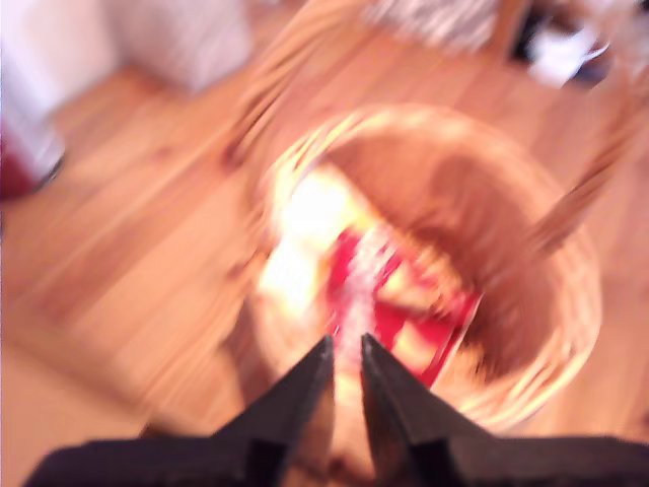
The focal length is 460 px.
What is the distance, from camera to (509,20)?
0.522m

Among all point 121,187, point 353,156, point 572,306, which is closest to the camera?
point 572,306

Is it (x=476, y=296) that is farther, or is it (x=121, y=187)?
(x=121, y=187)

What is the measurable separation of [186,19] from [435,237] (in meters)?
0.331

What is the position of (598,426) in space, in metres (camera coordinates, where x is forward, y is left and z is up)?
(0.304, -0.176, -0.117)

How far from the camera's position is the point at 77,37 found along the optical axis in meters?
0.495

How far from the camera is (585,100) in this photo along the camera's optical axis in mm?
513

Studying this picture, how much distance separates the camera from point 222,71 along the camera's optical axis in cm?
52.8

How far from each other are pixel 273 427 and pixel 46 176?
0.449 meters

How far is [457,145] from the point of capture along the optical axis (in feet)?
0.988

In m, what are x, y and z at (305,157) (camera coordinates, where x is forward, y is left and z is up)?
(0.288, 0.016, 0.057)

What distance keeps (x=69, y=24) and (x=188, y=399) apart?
41.6cm

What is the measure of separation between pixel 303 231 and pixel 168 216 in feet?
0.636

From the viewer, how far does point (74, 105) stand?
1.691ft

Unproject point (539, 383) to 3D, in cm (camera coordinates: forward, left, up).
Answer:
(20.1, -9.1, -5.8)

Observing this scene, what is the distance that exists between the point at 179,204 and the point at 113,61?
245mm

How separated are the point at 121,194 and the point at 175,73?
15.5 cm

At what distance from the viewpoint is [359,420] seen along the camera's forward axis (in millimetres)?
203

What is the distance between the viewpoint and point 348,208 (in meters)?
0.312

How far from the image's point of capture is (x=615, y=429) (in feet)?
0.992

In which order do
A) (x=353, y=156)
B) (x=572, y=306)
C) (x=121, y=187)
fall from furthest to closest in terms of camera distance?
1. (x=121, y=187)
2. (x=353, y=156)
3. (x=572, y=306)

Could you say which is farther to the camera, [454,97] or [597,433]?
[454,97]

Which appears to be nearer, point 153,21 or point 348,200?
point 348,200
